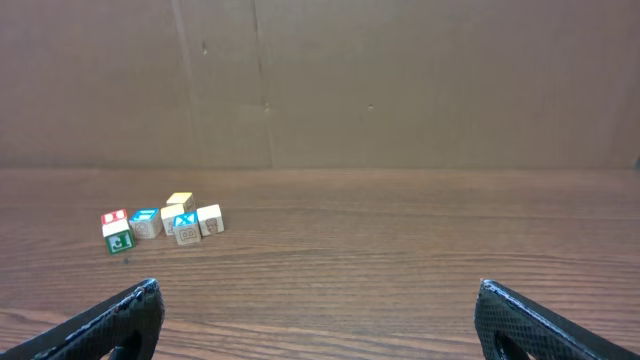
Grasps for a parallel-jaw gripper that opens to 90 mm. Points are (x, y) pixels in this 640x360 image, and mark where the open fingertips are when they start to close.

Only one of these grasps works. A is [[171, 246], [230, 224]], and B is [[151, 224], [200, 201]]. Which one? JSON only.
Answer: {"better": "A", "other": "off_balance"}

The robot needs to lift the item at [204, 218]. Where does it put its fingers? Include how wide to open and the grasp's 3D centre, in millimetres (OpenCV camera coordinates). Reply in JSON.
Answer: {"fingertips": [[169, 241], [223, 216]], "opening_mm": 81, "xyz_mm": [-167, 70, 453]}

